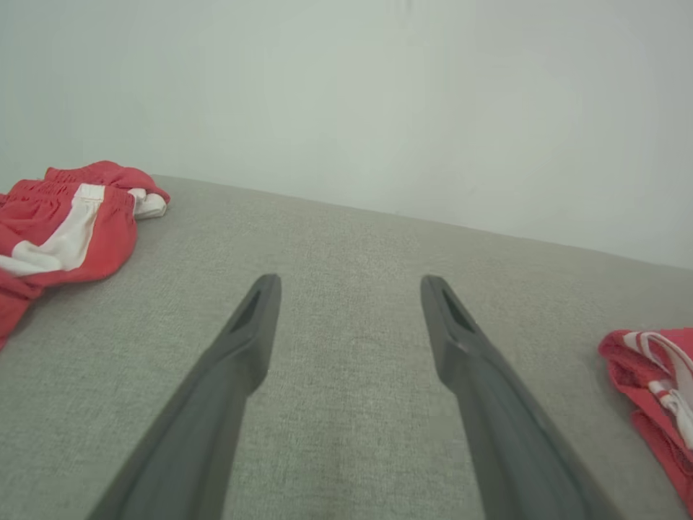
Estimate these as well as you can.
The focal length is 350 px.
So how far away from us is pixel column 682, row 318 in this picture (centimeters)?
32.8 cm
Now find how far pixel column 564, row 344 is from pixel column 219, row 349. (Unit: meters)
0.277 m
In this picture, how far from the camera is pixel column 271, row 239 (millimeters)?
325 mm
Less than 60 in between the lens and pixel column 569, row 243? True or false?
true
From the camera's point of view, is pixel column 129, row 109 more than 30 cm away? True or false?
true
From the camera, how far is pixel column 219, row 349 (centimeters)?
7.5 cm
